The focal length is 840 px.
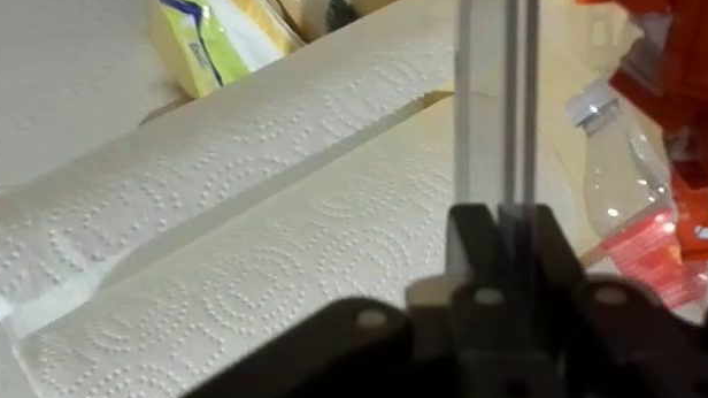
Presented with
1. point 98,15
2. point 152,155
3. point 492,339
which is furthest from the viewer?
point 98,15

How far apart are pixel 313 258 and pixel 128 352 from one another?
0.09 metres

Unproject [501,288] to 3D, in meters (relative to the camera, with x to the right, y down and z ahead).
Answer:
(0.023, 0.014, 0.133)

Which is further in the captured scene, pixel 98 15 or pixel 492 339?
pixel 98 15

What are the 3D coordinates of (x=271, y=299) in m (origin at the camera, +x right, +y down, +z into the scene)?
(-0.037, 0.046, 0.384)

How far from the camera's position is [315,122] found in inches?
13.59

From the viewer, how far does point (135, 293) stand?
0.39 m

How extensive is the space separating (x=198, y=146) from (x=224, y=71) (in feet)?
1.12

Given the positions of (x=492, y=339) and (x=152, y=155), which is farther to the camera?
(x=152, y=155)

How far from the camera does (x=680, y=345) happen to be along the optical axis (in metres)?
0.11

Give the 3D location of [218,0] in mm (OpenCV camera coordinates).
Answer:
(-102, -150, 635)

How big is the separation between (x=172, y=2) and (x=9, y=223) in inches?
17.52

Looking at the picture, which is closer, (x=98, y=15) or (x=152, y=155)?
(x=152, y=155)

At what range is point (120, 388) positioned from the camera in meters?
0.35

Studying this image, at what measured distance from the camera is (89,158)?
33.8 centimetres

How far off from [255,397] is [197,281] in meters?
0.29

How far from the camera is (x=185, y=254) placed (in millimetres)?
406

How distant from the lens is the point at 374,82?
36.2cm

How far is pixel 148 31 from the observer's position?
0.95m

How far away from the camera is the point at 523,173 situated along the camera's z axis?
15.5cm

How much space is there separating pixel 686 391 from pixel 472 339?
29 millimetres

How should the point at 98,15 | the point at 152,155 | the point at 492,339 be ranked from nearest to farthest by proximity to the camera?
the point at 492,339 → the point at 152,155 → the point at 98,15

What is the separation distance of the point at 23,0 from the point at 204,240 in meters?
0.68
